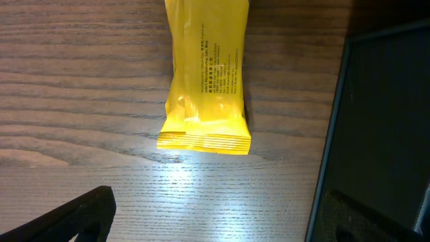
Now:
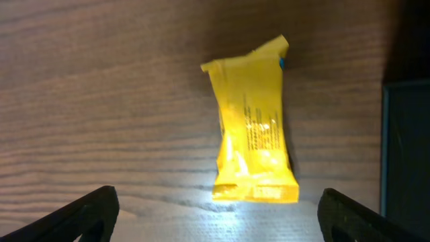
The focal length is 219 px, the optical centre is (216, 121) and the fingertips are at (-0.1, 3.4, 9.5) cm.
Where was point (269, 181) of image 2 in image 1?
[221, 131]
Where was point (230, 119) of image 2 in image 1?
[184, 54]
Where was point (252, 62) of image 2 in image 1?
out of view
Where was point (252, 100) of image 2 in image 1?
[211, 33]
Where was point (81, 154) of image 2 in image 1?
out of view
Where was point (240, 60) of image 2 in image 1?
out of view
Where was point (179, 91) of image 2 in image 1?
[126, 18]
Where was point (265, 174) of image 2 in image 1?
[217, 122]
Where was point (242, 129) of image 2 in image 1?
[197, 67]
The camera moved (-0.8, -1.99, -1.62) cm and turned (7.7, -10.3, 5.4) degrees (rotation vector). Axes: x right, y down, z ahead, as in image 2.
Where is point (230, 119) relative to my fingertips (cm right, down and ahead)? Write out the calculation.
Same point in image 1: (184, 54)
Lens distortion: small
Without the rotation = (184, 54) rotated by (-7.7, 10.3, -5.4) degrees = (219, 87)
Disparity in y = 87 − 119 = -32 px
Pixels from centre = 87 − 121 = -34 px
Depth = (focal length × move down − pixels from centre × move ahead) / disparity = (219 × (-1.99) − (-34) × (-1.62)) / (-32) = (-435.81 − 55.08) / (-32) = -490.89 / (-32) = 15.3 cm
Right of the camera = (x − centre x) × depth / focal length = (230 − 216) × 15.3 / 219 = 1.0 cm
Down from the camera = (y − centre y) × depth / focal length = (119 − 121) × 15.3 / 219 = -0.1 cm
Offset = (right, down, depth) − fingertips = (1.0, -0.1, 15.3) − (-0.1, 3.4, 9.5) = (1.1, -3.5, 5.8) cm
Between the fingers? no
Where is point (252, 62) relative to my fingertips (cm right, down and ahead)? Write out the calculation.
Same point in image 1: out of view, so can't triangulate
Estimated depth ≈ 14.8 cm
Right of the camera = (x − centre x) × depth / focal length = (252 − 216) × 14.8 / 219 = 2.4 cm
Down from the camera = (y − centre y) × depth / focal length = (62 − 121) × 14.8 / 219 = -4.0 cm
Offset = (right, down, depth) − fingertips = (2.4, -4.0, 14.8) − (-0.1, 3.4, 9.5) = (2.5, -7.4, 5.3) cm
Between the fingers? no
